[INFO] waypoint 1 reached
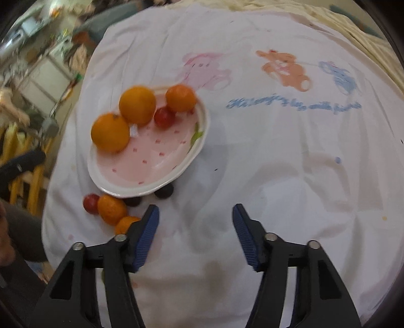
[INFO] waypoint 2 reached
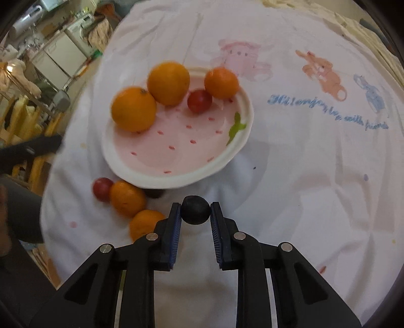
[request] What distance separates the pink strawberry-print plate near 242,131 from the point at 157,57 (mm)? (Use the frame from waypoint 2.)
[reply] 244
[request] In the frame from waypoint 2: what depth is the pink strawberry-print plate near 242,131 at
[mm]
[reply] 156
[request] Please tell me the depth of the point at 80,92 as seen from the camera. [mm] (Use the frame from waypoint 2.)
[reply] 1235
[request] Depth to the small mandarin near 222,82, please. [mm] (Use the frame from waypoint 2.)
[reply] 161
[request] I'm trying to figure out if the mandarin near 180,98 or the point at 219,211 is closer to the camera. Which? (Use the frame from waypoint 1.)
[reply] point at 219,211
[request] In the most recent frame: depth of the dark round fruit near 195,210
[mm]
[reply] 113
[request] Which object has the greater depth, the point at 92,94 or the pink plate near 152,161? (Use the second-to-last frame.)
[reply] point at 92,94
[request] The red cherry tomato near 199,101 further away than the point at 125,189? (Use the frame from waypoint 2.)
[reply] yes
